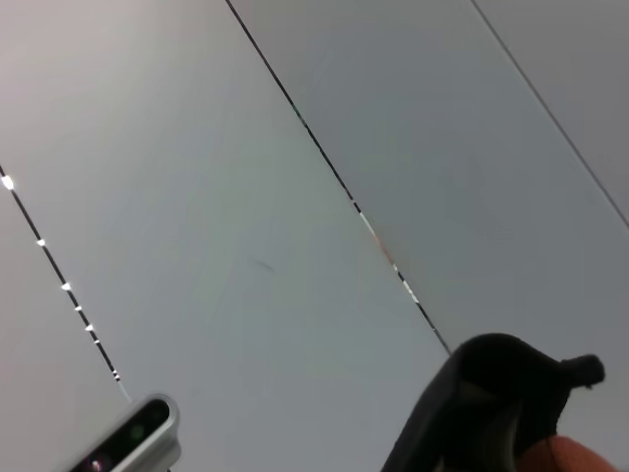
- Looking at this photo, is pixel x=99, y=339 or pixel x=586, y=113 farther from where the picture was taken? Answer in JSON.
- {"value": "pixel x=99, y=339"}
- Looking at this photo, is pixel x=31, y=368 or pixel x=607, y=71 farther from where the picture was taken? Answer in JSON.
- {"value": "pixel x=31, y=368"}
- Looking at this photo, is pixel x=553, y=205 or pixel x=63, y=180 farther from where the picture was taken? Answer in JSON.
- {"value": "pixel x=63, y=180"}
- Using depth, how far is pixel x=586, y=113 from pixel x=63, y=180? [metres] Answer in JSON.
- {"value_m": 0.626}
